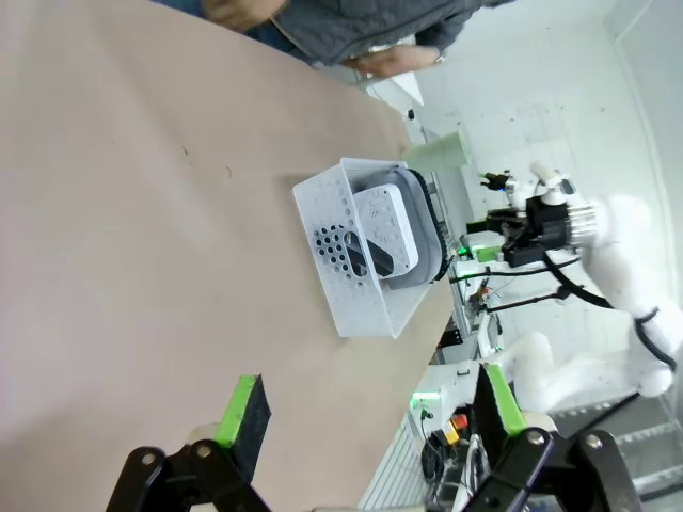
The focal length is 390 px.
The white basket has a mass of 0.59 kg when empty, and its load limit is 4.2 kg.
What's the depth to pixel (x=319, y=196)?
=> 43.7 centimetres.
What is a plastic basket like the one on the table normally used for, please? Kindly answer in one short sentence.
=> It is normally used for storing and carrying small items.
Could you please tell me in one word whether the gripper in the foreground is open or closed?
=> Open
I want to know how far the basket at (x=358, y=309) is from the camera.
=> 44.7 centimetres.
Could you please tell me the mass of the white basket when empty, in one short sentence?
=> The white basket has a mass of 0.59 kg when empty.
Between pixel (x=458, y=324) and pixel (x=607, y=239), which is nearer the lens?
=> Pixel (x=607, y=239).
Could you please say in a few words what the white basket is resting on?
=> The brown table surface.
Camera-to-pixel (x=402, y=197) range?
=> 59.8 centimetres.
